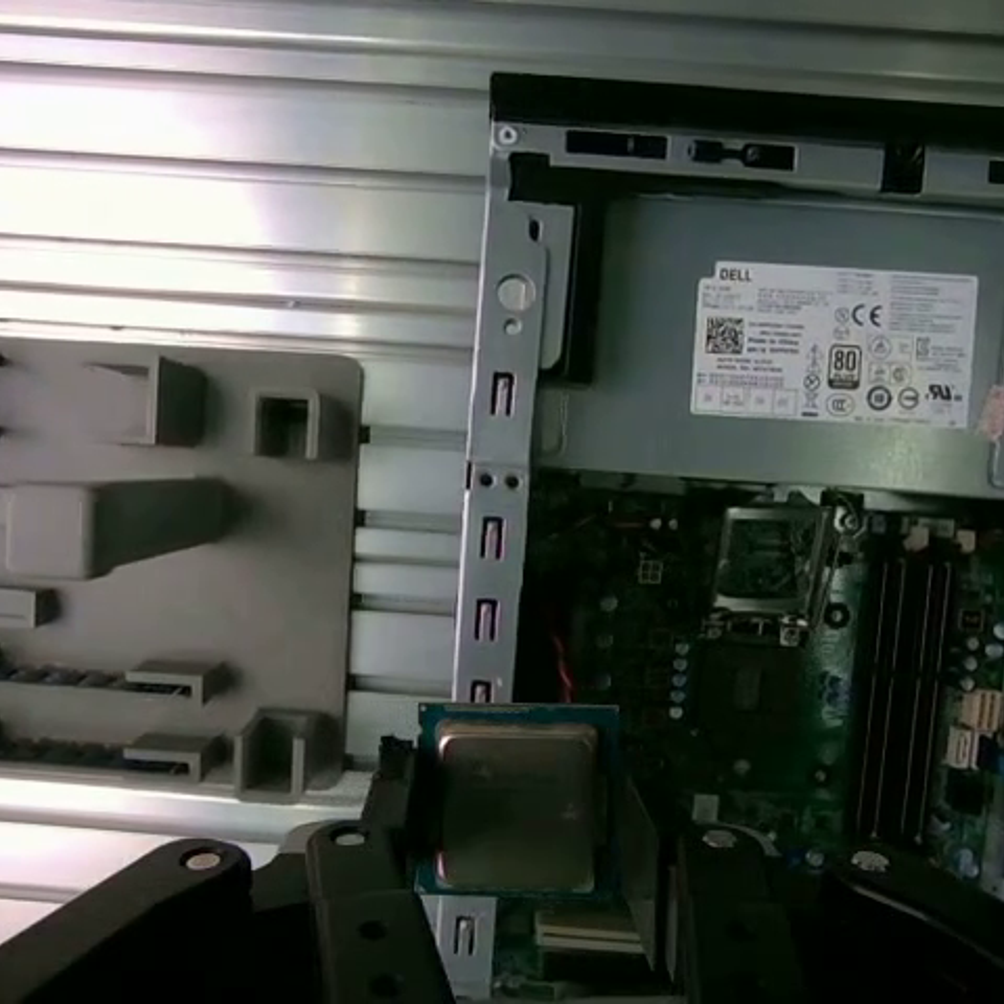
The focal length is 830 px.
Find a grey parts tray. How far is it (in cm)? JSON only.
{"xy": [128, 544], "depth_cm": 28.2}
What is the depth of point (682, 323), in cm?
23.0
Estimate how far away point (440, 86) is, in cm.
38.0
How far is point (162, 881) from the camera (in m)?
0.095
